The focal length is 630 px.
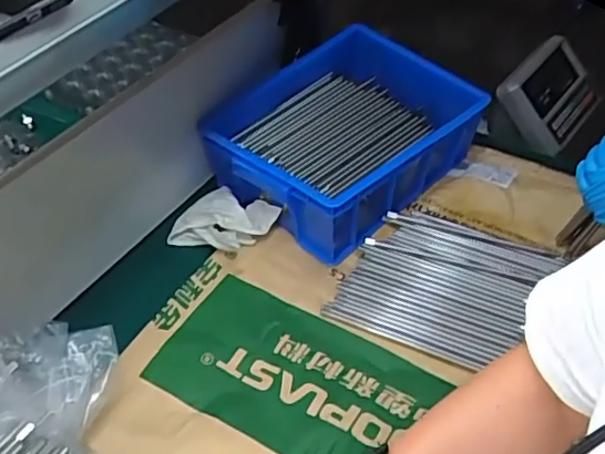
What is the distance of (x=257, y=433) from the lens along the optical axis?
2.272 feet

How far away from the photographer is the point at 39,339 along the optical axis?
70.2 centimetres

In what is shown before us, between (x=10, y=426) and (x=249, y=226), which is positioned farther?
(x=249, y=226)

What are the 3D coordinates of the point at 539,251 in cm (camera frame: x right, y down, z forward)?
(33.2, 3.5, 87.9)

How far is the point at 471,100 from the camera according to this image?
0.93 metres

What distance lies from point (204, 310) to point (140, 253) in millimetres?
151

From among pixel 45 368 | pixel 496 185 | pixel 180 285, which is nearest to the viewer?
pixel 45 368

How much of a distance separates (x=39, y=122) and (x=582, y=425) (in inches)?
40.53

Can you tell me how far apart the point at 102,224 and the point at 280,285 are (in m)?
0.29

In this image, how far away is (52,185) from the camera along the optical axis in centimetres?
83.6

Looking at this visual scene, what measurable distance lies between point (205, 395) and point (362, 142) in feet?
1.38

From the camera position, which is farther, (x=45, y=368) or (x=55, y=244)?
(x=55, y=244)

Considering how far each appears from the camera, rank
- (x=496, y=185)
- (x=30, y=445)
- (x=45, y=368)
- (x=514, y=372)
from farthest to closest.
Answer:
(x=496, y=185) → (x=45, y=368) → (x=30, y=445) → (x=514, y=372)

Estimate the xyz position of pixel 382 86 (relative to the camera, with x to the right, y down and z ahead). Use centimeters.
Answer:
(12.6, -21.9, 97.9)

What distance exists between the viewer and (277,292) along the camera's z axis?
84.2cm

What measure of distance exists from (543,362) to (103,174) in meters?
0.64

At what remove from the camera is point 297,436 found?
27.09 inches

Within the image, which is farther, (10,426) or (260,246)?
(260,246)

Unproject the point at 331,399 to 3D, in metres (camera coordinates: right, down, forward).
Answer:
(0.034, 0.199, 0.722)

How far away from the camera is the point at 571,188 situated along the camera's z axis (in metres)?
0.93

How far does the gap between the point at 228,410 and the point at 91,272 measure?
375 millimetres

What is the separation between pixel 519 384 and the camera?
438 mm

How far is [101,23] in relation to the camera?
51.9 cm
